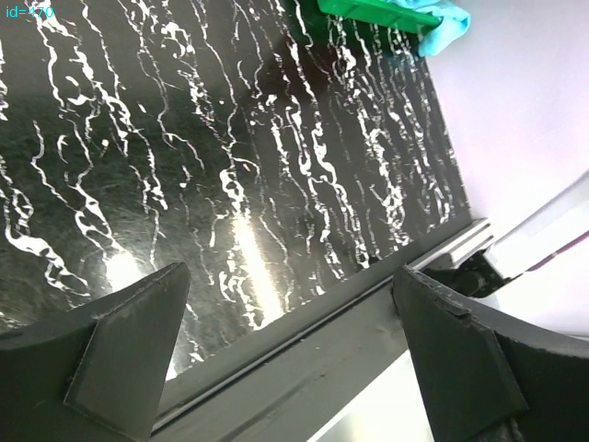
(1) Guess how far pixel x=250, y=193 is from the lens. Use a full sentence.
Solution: Pixel x=250, y=193 is at a depth of 47.1 cm.
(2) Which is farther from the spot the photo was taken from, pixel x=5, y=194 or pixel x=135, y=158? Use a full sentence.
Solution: Comparing how far pixel x=5, y=194 and pixel x=135, y=158 are from the camera, the farther is pixel x=135, y=158.
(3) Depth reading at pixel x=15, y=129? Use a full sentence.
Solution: The distance from the camera to pixel x=15, y=129 is 32.8 cm.
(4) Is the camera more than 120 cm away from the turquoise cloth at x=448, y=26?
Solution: no
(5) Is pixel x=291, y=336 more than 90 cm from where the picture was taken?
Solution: no
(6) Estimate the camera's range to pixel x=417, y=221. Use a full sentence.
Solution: From the lens, pixel x=417, y=221 is about 68.4 cm away.
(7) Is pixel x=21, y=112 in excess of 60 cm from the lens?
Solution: no
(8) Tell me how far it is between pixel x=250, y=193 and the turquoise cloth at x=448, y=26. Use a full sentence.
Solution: The direct distance between pixel x=250, y=193 and the turquoise cloth at x=448, y=26 works out to 57.7 cm.
